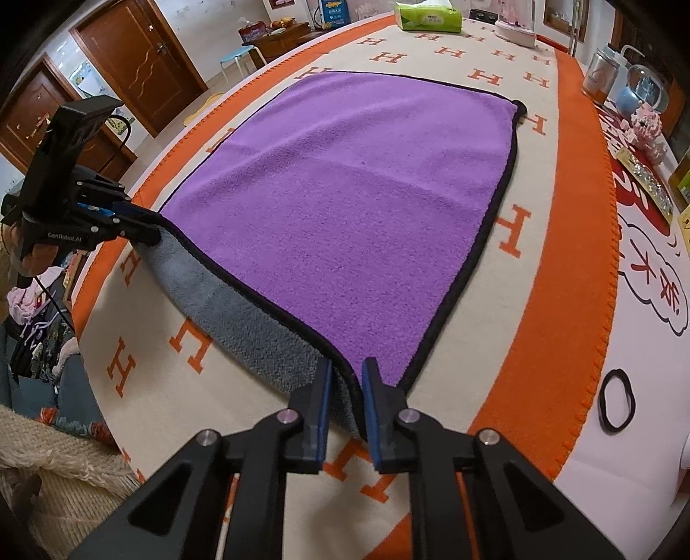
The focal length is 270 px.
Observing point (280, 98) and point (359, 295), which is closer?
point (359, 295)

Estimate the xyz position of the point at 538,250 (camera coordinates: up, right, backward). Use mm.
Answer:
(31, 133, -146)

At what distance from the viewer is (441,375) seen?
0.14m

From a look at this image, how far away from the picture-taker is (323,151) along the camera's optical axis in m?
0.20

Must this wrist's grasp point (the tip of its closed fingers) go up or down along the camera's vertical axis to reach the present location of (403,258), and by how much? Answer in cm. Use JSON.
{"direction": "up", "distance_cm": 5.9}

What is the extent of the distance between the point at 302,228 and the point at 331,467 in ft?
0.51

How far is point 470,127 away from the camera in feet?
0.61

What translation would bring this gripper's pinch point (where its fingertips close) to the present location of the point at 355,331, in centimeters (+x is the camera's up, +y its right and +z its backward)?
(1.6, 0.4, -1.9)

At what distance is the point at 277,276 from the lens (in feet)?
0.56

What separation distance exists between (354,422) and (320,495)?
56 mm

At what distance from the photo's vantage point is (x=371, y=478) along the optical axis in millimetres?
123

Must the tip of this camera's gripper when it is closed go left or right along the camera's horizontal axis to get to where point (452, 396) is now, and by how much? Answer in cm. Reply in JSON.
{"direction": "right", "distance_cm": 5.8}

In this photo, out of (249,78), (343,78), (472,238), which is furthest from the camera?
(249,78)

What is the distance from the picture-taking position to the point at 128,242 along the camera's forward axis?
0.763 ft

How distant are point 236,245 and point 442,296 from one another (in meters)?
0.15

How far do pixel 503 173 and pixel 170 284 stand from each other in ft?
0.92

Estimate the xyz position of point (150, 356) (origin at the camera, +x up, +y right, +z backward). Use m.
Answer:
(-0.052, -0.167, -0.175)

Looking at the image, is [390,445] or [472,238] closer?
[390,445]

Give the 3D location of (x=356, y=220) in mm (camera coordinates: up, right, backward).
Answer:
(51, 7, -172)

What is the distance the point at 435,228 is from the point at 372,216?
0.04 meters

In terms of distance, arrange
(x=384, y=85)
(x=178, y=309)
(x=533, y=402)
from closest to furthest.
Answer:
(x=533, y=402) → (x=178, y=309) → (x=384, y=85)

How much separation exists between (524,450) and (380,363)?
0.11 metres

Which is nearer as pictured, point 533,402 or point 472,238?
point 533,402

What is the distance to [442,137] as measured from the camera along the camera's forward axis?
186 millimetres

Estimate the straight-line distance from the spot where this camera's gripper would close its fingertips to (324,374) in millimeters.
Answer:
23

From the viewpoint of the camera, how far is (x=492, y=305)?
14.2cm

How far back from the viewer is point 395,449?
0.07m
